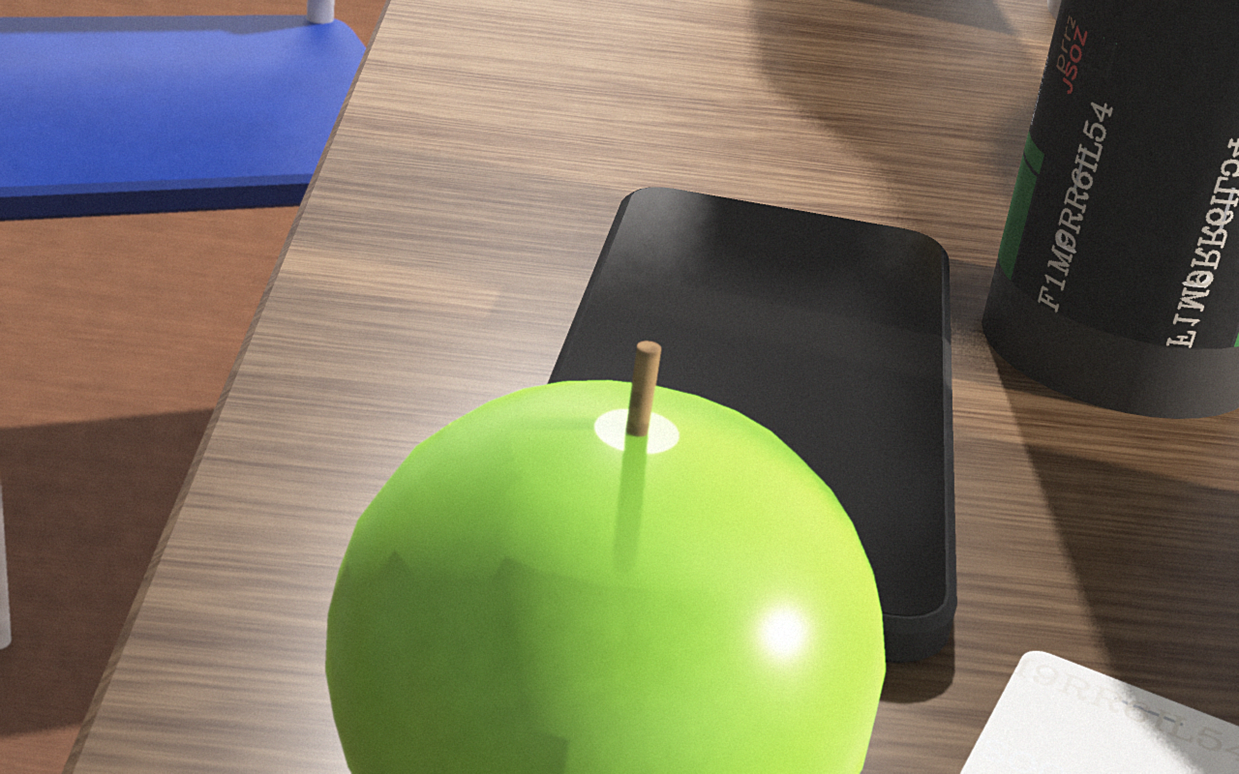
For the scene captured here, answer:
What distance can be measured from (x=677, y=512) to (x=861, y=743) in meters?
0.035

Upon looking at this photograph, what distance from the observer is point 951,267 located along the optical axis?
374 millimetres

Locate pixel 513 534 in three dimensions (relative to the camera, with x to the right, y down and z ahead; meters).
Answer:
(-0.011, 0.015, 0.174)

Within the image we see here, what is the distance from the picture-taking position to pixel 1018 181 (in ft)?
1.097

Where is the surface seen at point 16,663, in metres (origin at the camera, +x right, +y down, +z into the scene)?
(-0.548, 0.251, 1.587)

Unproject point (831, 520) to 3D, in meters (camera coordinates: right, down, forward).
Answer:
(0.023, 0.014, 0.188)

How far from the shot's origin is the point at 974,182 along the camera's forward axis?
1.374 ft

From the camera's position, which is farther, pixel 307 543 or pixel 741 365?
pixel 741 365

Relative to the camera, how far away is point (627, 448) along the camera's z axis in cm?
18.2

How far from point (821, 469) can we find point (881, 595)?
0.033 m

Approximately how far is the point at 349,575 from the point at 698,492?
3.9 cm

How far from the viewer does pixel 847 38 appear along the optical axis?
0.506m

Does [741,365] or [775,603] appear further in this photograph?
[741,365]

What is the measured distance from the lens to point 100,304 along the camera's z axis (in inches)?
86.16

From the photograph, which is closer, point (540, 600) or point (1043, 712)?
point (540, 600)

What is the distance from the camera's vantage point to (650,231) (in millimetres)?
351

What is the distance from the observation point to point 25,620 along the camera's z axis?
1640 millimetres

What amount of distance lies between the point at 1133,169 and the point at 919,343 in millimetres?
49

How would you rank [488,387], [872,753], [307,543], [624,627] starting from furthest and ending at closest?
[488,387]
[307,543]
[872,753]
[624,627]

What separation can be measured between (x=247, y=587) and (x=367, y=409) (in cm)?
5.3

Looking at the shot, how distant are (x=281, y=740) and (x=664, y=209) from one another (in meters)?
0.170

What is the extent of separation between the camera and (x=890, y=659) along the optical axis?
0.249m

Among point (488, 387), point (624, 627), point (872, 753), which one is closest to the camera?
point (624, 627)
